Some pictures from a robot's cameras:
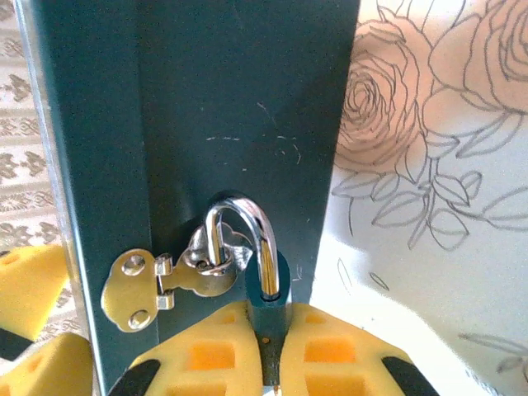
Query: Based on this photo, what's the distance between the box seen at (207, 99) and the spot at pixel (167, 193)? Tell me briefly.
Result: About 0.9 in, straight-line.
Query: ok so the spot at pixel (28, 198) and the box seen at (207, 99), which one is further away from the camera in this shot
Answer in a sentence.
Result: The spot at pixel (28, 198) sits farther back.
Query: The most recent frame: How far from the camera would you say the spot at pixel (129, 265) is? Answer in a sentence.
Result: The camera is 2.8 in from the spot at pixel (129, 265).
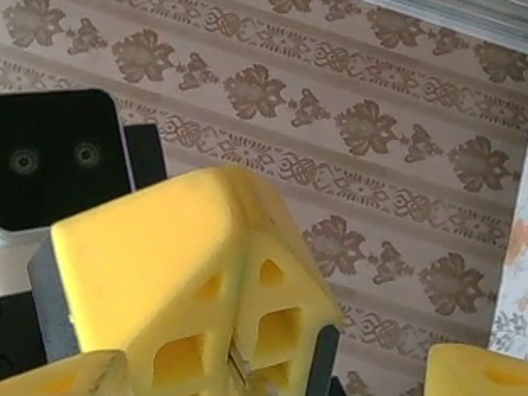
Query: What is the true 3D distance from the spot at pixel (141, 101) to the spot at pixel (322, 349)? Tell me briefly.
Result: Around 25.5 in, point to point.
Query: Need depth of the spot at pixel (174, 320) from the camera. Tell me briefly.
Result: Roughly 4.4 in.
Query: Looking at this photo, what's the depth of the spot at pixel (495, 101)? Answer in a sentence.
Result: It's roughly 30.5 in from the lens.
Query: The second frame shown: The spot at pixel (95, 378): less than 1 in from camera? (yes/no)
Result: No.
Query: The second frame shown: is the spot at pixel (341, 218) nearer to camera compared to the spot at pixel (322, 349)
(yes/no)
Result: No.
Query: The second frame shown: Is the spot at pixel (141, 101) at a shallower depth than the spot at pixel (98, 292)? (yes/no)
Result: No.
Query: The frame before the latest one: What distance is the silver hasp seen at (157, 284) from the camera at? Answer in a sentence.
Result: That's 3.1 in.
